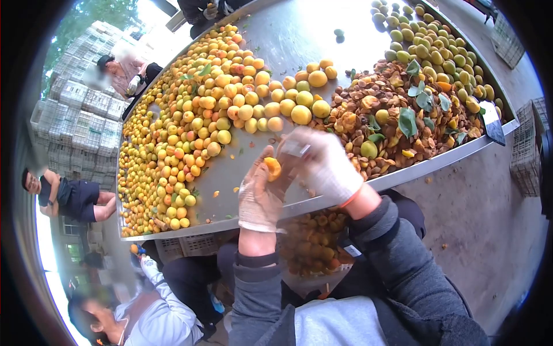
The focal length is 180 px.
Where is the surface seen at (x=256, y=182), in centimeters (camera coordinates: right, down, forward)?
(-4.3, 1.1, 27.2)

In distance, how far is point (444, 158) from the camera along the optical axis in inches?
11.71

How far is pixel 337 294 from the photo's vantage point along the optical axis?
37.8 cm

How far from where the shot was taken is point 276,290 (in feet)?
0.913

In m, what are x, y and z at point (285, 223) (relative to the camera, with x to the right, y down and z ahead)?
(0.003, 0.196, 0.698)

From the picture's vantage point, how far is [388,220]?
0.215 meters

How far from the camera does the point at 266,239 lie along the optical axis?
274 millimetres

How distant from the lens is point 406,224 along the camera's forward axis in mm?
230

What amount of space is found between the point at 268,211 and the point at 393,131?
300 mm

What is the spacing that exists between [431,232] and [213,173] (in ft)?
3.250

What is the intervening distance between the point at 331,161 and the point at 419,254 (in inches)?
7.99

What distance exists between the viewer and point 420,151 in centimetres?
28.4

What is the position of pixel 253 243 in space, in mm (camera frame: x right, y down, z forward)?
(-51, 109, 267)

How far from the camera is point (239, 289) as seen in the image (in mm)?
256

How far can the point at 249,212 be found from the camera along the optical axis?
257 mm

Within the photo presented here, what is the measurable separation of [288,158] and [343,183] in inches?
3.10

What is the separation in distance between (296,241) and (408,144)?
50.4cm
